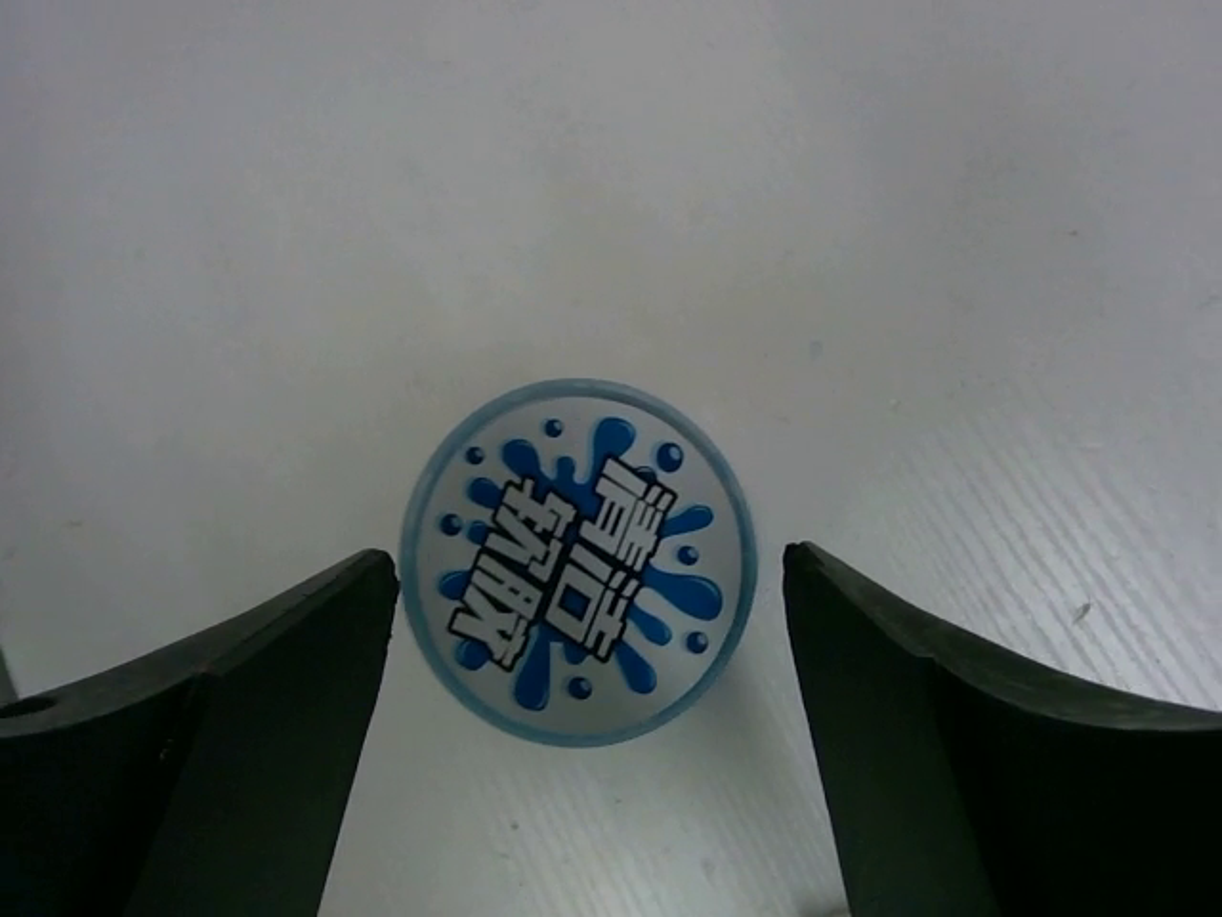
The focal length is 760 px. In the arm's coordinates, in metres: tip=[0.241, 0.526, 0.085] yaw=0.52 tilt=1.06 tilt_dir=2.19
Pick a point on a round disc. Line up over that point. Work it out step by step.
Round disc: at (583, 558)
Spot straight below the gripper: (588, 561)
Gap right in the picture ≈ 0.003 m
Gap up in the picture ≈ -0.001 m
Picture right, in the arm's axes = (cos(yaw), sin(yaw)) = (cos(0.52), sin(0.52)) = (0.868, 0.497)
Picture up, in the arm's axes = (-sin(yaw), cos(yaw)) = (-0.497, 0.868)
Move = gap right · picture right + gap up · picture up = 0.003 · (0.868, 0.497) + (-0.001) · (-0.497, 0.868) = (0.003, 0.001) m
New position = tip + move = (0.241, 0.526) + (0.003, 0.001) = (0.244, 0.527) m
Length of the move = √(0.003² + 0.001²) = 0.003 m
Already lined up (within 0.02 m)? 0.003 < 0.02, so yes
